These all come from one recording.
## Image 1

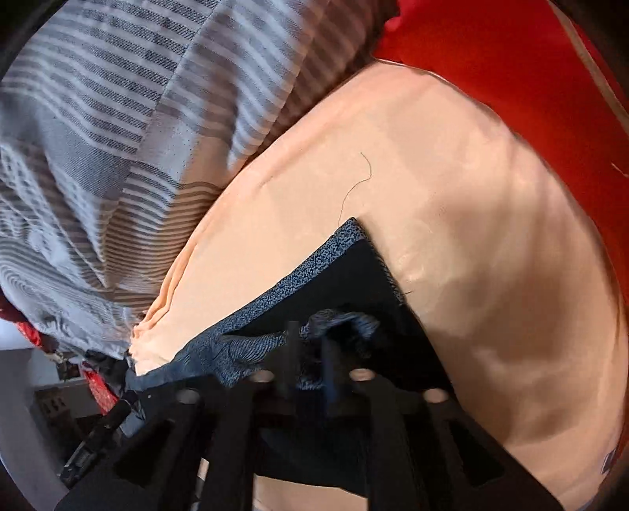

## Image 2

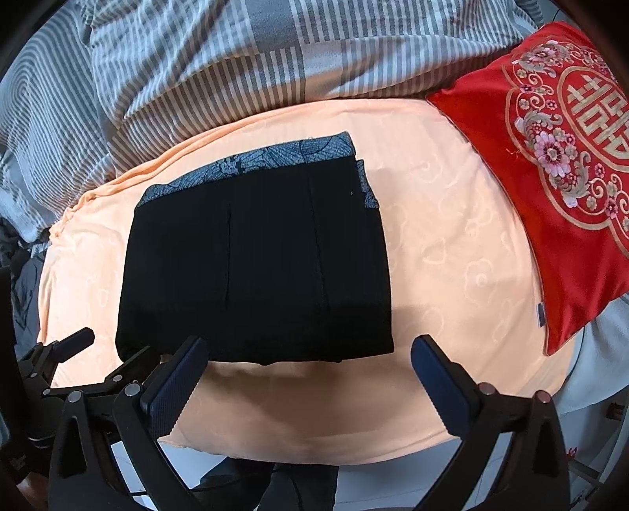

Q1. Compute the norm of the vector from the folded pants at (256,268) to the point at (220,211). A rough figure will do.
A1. 0.07 metres

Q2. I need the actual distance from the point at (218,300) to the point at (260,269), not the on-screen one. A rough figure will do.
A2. 0.04 metres

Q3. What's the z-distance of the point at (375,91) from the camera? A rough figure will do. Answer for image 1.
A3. 0.12 metres

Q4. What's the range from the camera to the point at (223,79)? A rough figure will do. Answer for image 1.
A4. 0.12 metres

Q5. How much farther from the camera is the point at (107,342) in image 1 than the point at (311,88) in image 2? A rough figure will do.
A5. 0.27 metres

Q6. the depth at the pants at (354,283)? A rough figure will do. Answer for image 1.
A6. 0.13 metres

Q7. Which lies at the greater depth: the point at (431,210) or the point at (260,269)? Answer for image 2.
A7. The point at (431,210)

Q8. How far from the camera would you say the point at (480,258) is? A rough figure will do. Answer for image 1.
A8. 0.09 metres

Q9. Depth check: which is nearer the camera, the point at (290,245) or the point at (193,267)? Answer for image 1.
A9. The point at (290,245)

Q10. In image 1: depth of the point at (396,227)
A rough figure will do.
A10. 0.12 metres

